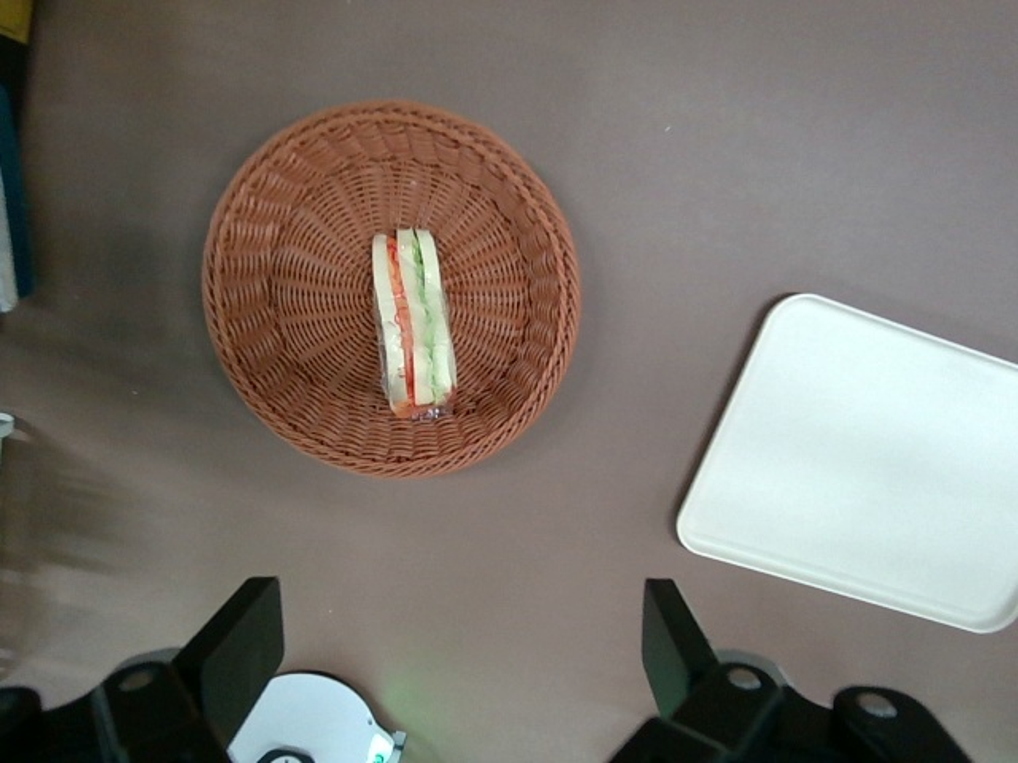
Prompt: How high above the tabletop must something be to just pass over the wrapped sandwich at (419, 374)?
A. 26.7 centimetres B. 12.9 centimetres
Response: B

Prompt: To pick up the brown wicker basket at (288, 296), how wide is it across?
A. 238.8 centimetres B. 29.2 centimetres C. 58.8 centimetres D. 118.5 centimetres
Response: B

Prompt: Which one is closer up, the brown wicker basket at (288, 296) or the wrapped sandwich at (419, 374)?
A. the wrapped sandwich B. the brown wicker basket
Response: A

